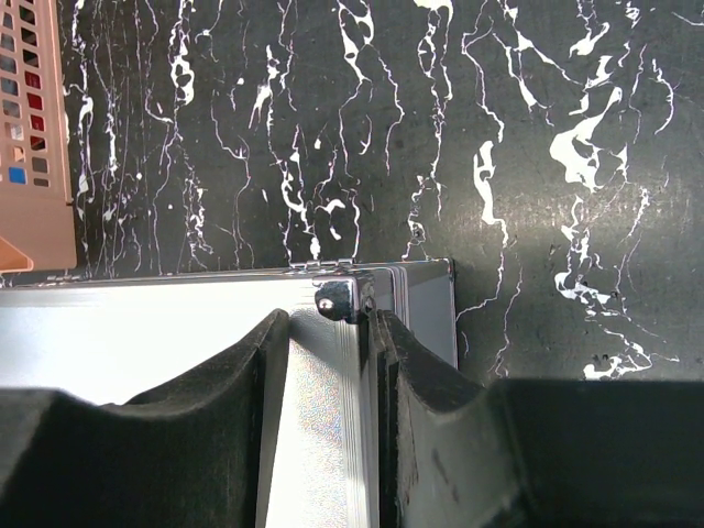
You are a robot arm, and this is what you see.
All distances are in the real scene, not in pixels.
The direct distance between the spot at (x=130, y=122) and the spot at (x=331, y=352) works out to 36.0 cm.
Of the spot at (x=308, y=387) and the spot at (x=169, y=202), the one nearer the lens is the spot at (x=308, y=387).
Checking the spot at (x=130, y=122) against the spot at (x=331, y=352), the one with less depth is the spot at (x=331, y=352).
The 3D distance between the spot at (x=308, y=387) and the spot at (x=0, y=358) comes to 20.6 cm.
